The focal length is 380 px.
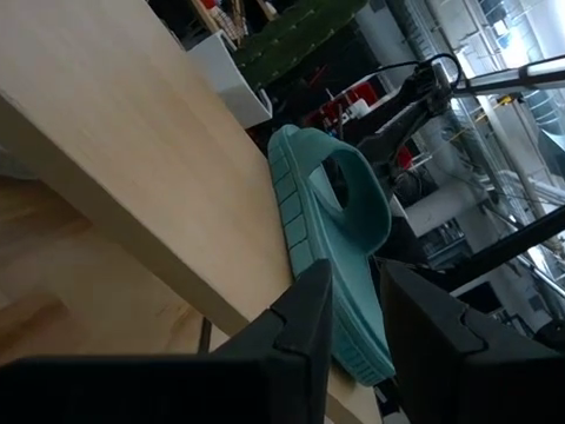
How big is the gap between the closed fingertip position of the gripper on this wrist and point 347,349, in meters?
0.118

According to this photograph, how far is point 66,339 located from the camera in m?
0.263

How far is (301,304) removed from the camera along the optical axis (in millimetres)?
76

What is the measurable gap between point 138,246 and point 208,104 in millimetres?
168

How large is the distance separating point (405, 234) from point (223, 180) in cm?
234.6

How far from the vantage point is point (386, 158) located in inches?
23.40

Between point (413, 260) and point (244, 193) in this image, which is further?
point (413, 260)

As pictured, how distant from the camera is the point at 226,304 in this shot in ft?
0.533

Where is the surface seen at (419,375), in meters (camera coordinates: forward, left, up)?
(0.072, -0.027, -0.032)

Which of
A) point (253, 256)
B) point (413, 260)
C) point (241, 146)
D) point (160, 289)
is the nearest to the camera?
point (253, 256)

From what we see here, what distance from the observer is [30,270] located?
0.269 meters

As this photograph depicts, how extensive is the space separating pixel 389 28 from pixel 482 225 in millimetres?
2657

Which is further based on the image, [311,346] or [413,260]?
[413,260]

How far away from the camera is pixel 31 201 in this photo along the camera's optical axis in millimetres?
300

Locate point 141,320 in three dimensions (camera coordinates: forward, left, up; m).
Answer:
(0.327, 0.116, -0.090)

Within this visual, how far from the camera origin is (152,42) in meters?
0.260

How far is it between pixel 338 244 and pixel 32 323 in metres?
0.202

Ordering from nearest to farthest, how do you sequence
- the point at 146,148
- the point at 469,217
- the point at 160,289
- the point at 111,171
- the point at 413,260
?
the point at 111,171
the point at 146,148
the point at 160,289
the point at 413,260
the point at 469,217

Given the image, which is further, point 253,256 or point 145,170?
point 253,256

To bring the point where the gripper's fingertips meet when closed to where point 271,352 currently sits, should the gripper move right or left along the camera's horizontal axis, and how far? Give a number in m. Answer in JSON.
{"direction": "left", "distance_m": 0.023}

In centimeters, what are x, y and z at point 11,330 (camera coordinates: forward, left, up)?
(23.8, 15.8, -6.9)

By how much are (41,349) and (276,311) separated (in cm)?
23.4

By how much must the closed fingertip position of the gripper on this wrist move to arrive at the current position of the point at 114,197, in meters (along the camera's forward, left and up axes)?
(0.032, 0.080, 0.025)

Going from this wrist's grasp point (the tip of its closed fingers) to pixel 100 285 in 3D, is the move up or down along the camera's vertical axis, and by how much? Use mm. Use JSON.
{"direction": "down", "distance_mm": 38}

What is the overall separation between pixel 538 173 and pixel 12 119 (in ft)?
17.013

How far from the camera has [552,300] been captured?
432.8cm

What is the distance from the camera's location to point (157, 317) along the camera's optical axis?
0.346 m
